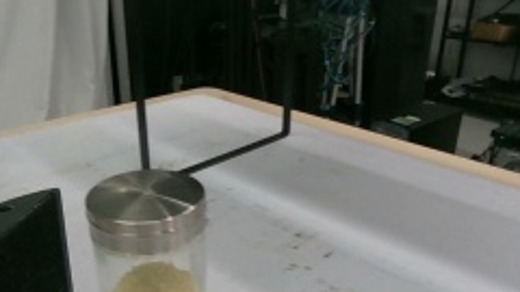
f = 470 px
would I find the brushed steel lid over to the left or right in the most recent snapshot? Left
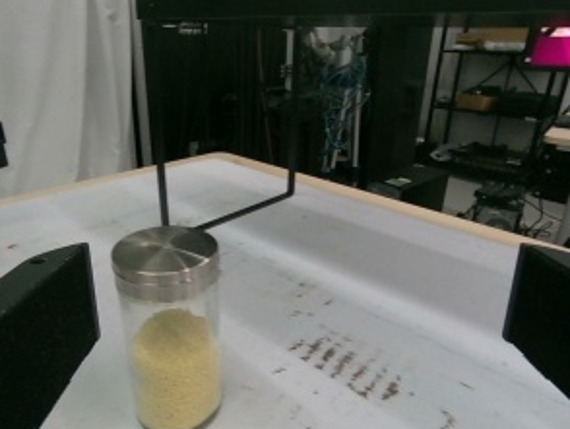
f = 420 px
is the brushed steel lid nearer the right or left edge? Left
